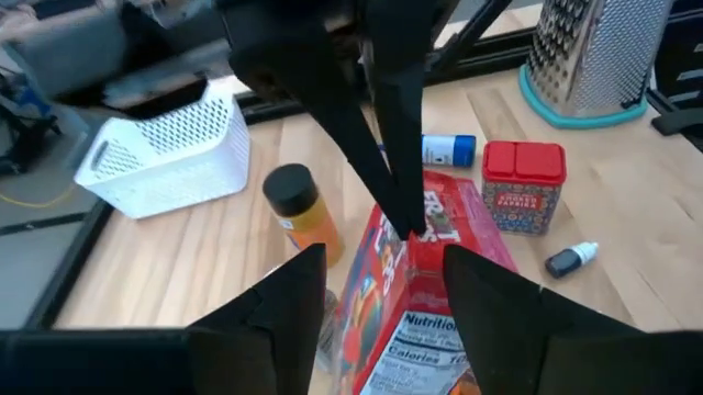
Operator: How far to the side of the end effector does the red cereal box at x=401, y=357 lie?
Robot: Right 6 millimeters
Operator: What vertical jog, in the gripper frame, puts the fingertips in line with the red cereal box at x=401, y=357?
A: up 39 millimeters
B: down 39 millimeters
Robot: B: down 39 millimeters
